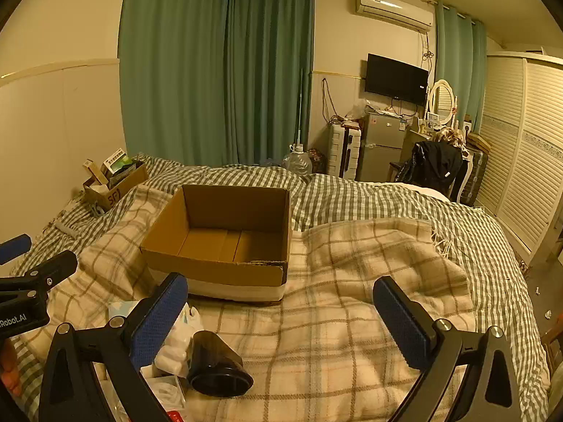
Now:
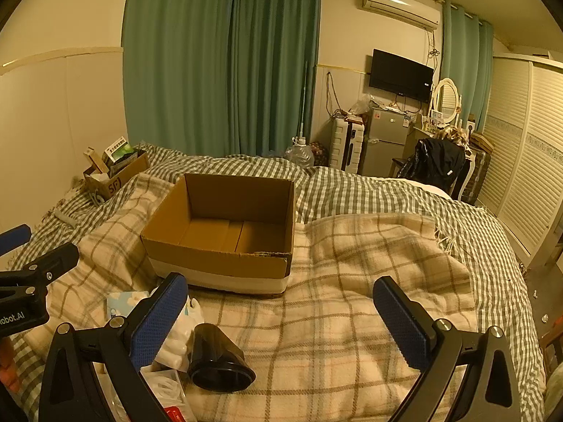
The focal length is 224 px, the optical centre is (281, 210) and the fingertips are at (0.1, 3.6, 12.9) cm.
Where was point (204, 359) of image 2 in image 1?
[202, 365]
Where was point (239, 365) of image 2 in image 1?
[237, 371]
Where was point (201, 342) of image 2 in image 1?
[200, 349]
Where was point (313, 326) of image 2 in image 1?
[310, 332]
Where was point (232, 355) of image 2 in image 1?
[230, 362]
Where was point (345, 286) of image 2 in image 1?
[342, 292]
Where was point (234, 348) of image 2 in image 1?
[232, 354]
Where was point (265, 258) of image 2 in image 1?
[261, 266]
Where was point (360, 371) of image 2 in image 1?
[357, 375]
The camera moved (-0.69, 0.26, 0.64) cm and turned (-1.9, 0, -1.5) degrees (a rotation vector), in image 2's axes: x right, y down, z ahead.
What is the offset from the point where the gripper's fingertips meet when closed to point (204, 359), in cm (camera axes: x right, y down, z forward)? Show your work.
Same point in image 1: (202, 365)
Lens distortion: too large to triangulate
Estimated depth ≈ 14.3 cm
Right of the camera ≈ -6.2 cm
Down from the camera ≈ 12.0 cm
From the fingertips = (right, down, depth) - fingertips = (-6.2, 12.0, 14.3) - (0.1, 3.6, 12.9) = (-6.3, 8.4, 1.4) cm
Is that point where the fingertips would close? no
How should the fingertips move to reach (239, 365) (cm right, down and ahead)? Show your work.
Same point in image 1: (237, 371)
Lens distortion: too large to triangulate
Estimated depth ≈ 14.7 cm
Right of the camera ≈ -3.4 cm
Down from the camera ≈ 12.5 cm
From the fingertips = (right, down, depth) - fingertips = (-3.4, 12.5, 14.7) - (0.1, 3.6, 12.9) = (-3.5, 8.9, 1.8) cm
Is that point where the fingertips would close? no
